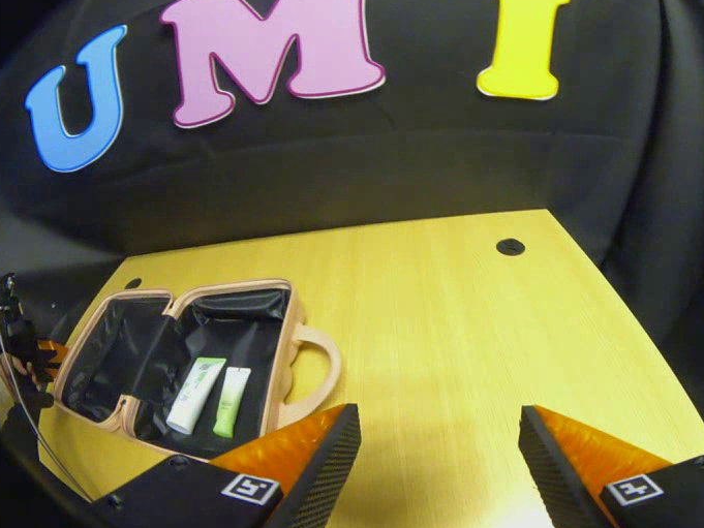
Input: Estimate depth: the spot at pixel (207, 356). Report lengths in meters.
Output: Approx. 0.468 meters.
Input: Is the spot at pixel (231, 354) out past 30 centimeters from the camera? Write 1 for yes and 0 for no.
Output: 1
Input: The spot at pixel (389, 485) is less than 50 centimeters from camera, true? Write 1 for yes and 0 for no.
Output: 1
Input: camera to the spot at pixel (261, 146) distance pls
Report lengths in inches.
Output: Approx. 21.1 inches.
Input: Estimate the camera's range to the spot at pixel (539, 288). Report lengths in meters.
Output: Approx. 0.467 meters.
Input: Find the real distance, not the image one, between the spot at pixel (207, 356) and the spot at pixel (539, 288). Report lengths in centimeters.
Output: Approx. 54.1 centimeters.
